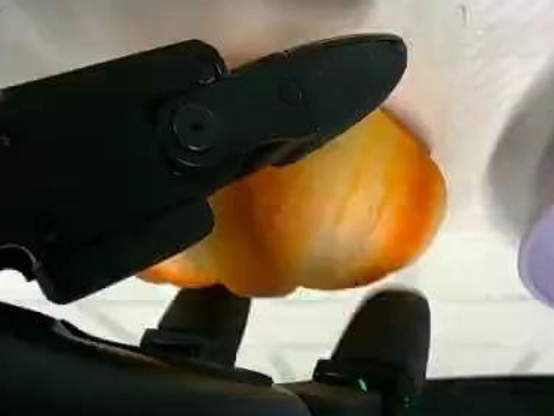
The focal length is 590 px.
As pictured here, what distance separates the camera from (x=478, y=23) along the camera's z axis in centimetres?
14.0

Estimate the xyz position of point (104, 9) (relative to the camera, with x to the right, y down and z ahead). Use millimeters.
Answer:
(-40, -47, 144)

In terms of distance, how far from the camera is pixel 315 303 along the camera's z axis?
0.32m

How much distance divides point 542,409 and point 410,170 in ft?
2.20

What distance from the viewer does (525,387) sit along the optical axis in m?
0.71

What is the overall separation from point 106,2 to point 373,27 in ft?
0.21

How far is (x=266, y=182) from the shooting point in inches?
5.73

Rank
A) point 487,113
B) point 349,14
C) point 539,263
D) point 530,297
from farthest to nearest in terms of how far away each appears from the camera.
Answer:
point 530,297 → point 539,263 → point 487,113 → point 349,14

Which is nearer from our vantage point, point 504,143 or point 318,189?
point 318,189

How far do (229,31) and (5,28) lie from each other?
0.180 ft

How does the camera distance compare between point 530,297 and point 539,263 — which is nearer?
point 539,263

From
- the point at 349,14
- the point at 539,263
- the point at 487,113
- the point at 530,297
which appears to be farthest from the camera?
the point at 530,297

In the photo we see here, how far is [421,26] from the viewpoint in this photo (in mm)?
142

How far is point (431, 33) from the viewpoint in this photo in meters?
0.14

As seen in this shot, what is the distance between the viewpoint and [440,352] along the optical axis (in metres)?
0.40

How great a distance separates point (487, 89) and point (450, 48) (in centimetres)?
2.0

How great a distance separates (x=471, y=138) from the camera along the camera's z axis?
0.18 meters

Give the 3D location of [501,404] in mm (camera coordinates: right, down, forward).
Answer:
(284, 250, 703)

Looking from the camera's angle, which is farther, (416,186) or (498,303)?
(498,303)

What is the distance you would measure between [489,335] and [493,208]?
17.0cm

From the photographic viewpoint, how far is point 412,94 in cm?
16.4

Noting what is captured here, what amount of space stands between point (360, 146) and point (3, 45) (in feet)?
0.31

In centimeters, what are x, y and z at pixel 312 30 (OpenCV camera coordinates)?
(0.9, -4.3, 14.6)
